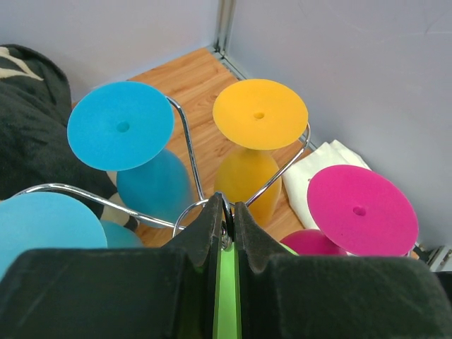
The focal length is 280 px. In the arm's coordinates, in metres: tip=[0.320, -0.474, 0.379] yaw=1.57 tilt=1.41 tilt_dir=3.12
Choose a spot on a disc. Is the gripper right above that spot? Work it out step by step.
Disc: at (364, 215)
Where the gripper would land: (223, 221)
Gap right in the image: about 0.096 m
Gap up in the image: about 0.012 m
Image right, in the arm's axes = (cos(yaw), sin(yaw)) = (cos(1.57), sin(1.57)) = (0.001, 1.000)
Image up, in the arm's axes = (-sin(yaw), cos(yaw)) = (-1.000, 0.001)
Move = gap right * image right + gap up * image up = 0.096 * (0.001, 1.000) + 0.012 * (-1.000, 0.001) = (-0.012, 0.096) m
New position = tip + move = (0.320, -0.474) + (-0.012, 0.096) = (0.308, -0.378) m
Length of the move = sqrt((-0.012)^2 + 0.096^2) = 0.097 m
Lined up (within 0.02 m)? 0.097 >= 0.02, so no
